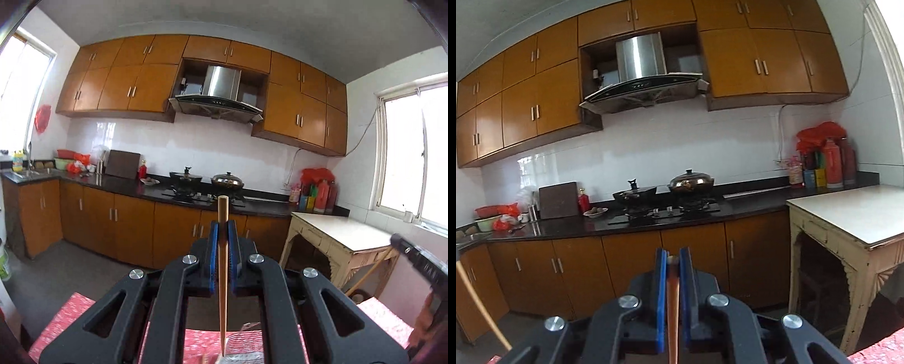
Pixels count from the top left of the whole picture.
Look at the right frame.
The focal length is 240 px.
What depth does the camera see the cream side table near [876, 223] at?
62.5 centimetres.
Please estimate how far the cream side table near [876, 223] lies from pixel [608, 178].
183.4 centimetres.
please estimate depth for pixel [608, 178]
192.0 centimetres.
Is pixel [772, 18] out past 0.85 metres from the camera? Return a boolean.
True
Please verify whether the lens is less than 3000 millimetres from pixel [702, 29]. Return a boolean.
True
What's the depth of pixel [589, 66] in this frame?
167.7 centimetres.
